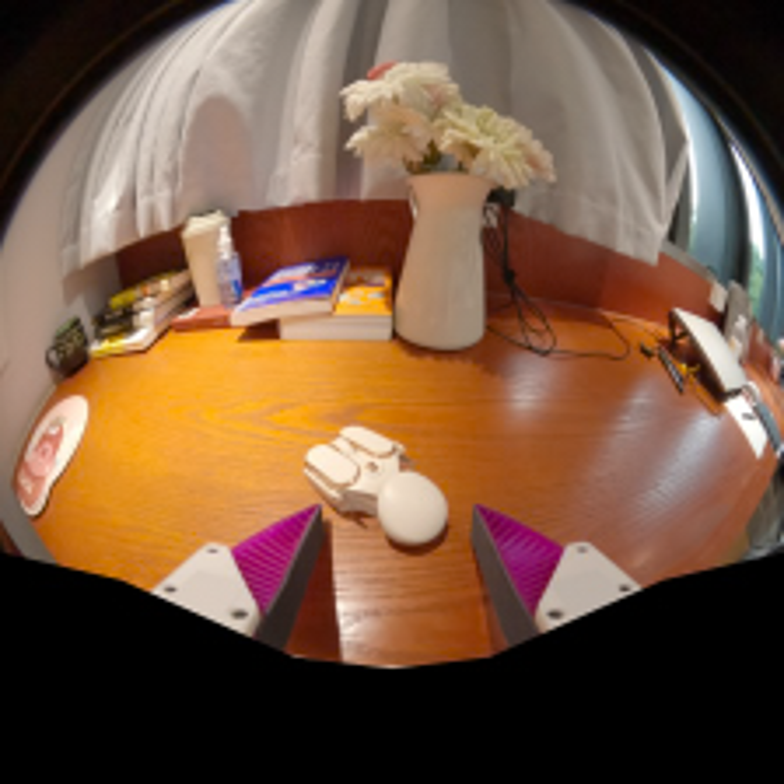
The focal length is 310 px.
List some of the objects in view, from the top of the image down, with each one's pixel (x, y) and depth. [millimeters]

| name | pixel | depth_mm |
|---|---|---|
| white flower | [400, 134] | 227 |
| clear pump bottle | [229, 267] | 392 |
| white flower vase | [442, 285] | 344 |
| blue book | [309, 288] | 394 |
| yellow book | [362, 309] | 386 |
| white plastic gadget | [362, 470] | 196 |

